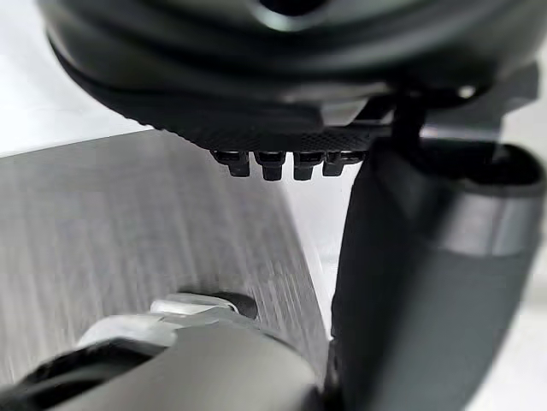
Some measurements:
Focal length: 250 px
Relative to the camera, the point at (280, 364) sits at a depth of 75mm.
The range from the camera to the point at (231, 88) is 48mm.
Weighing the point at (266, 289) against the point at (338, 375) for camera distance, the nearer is the point at (338, 375).
